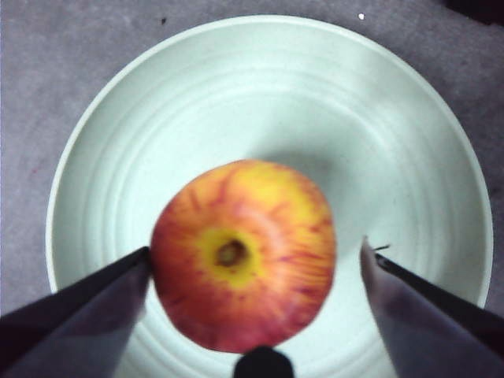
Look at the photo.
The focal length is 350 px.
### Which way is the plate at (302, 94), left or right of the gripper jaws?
right

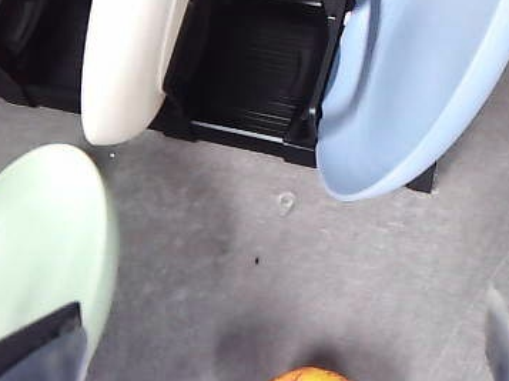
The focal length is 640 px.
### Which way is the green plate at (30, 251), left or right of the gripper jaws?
left

